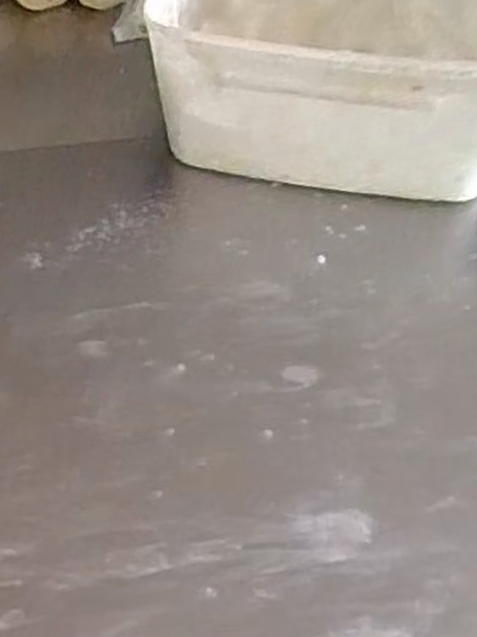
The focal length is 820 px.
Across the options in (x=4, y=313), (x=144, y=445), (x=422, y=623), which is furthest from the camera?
(x=4, y=313)

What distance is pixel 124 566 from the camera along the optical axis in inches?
15.57

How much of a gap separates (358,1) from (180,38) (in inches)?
9.15

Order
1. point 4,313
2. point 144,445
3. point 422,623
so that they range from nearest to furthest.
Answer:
point 422,623, point 144,445, point 4,313

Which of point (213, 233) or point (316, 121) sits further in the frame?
point (213, 233)

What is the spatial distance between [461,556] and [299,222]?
21.6cm

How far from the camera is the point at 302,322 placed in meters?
0.474

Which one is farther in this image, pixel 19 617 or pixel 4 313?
pixel 4 313

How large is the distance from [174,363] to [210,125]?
150mm

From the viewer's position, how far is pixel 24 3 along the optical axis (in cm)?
65.4

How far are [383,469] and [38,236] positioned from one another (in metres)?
0.255

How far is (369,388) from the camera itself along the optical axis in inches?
17.73

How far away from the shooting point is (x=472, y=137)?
18.44 inches

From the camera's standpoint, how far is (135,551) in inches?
15.73

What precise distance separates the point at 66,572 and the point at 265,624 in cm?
9.5

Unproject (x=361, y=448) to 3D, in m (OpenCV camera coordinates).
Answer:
(0.062, 0.066, 0.429)

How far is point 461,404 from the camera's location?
0.445m

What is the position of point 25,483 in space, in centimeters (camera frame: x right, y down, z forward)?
(-10.7, 8.3, 41.8)

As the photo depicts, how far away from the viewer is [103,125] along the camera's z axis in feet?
1.918

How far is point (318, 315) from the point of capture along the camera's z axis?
1.564 feet

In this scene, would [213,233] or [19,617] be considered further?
[213,233]

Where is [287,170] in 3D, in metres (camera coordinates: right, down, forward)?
(0.031, -0.093, 0.515)

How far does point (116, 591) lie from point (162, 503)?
46 millimetres
